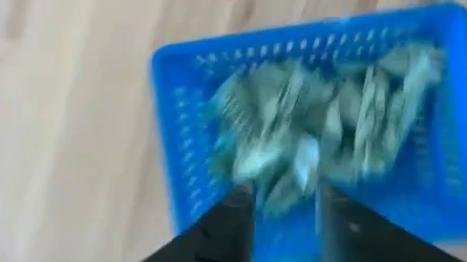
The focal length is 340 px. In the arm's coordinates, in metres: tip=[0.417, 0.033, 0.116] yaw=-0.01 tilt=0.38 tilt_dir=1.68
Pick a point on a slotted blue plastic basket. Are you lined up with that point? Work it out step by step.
Slotted blue plastic basket: pixel (429, 196)
Spot straight below the gripper: (285, 181)
Error right in the image ~ 0.082 m
Error up in the image ~ -0.010 m
Image right, in the arm's axes = (cos(yaw), sin(yaw)) = (cos(-0.01), sin(-0.01)) = (1.000, -0.010)
Image up, in the arm's axes = (-sin(yaw), cos(yaw)) = (0.010, 1.000)
Move = error right * image right + error up * image up = 0.082 * (1.000, -0.010) + (-0.010) * (0.010, 1.000) = (0.082, -0.011) m
Target = tip + move = (0.417, 0.033) + (0.082, -0.011) = (0.499, 0.022) m
Length of the move = sqrt(0.082**2 + (-0.011)**2) = 0.083 m
Lined up (within 0.02 m)? 0.083 >= 0.02, so no
